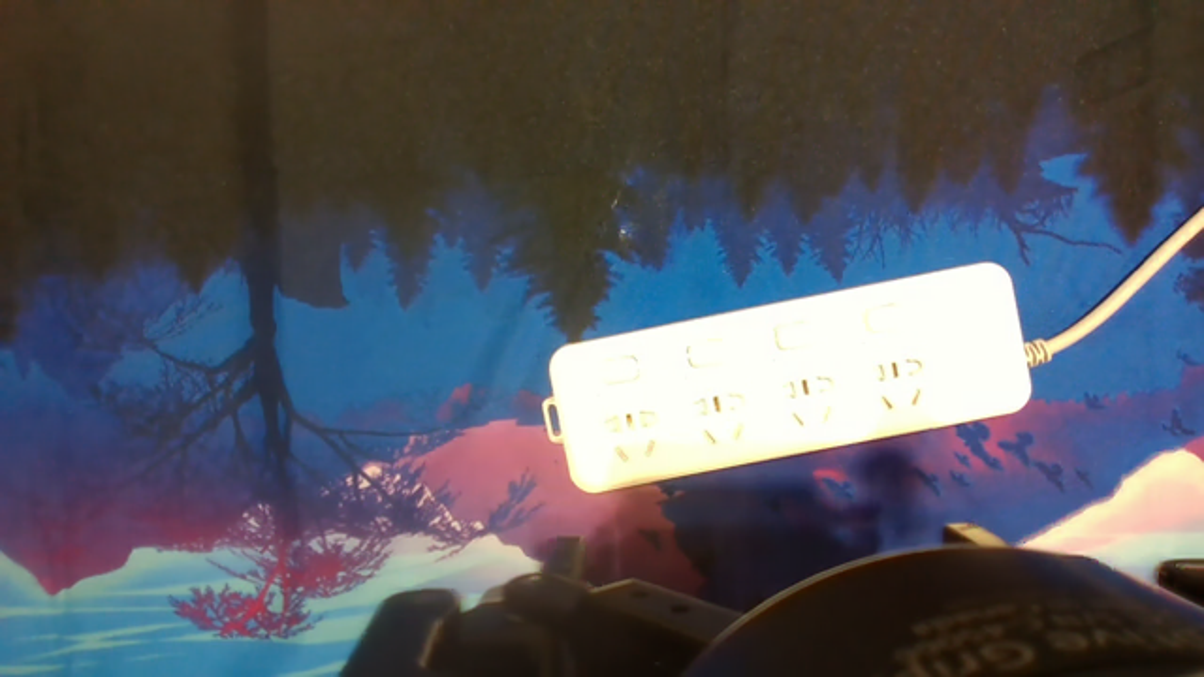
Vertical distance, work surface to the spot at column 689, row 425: 3 centimeters
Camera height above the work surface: 43 centimeters
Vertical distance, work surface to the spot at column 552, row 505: 0 centimeters
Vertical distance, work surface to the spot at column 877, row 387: 3 centimeters
